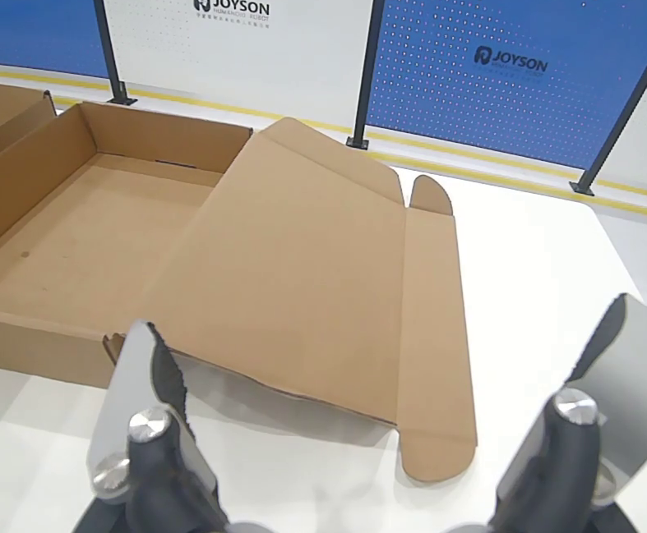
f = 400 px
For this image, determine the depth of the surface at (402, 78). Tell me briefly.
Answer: The camera sees the surface at (402, 78) at a depth of 2.26 m.
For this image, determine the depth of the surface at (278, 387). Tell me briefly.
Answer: The camera sees the surface at (278, 387) at a depth of 0.25 m.
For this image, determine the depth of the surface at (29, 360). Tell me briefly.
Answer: The camera sees the surface at (29, 360) at a depth of 0.29 m.
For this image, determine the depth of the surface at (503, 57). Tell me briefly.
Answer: The camera sees the surface at (503, 57) at a depth of 2.07 m.
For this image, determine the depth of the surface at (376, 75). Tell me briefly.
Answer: The camera sees the surface at (376, 75) at a depth of 2.29 m.
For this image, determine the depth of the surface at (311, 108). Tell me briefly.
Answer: The camera sees the surface at (311, 108) at a depth of 2.50 m.
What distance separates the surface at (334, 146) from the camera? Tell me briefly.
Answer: The surface at (334, 146) is at a depth of 0.52 m.
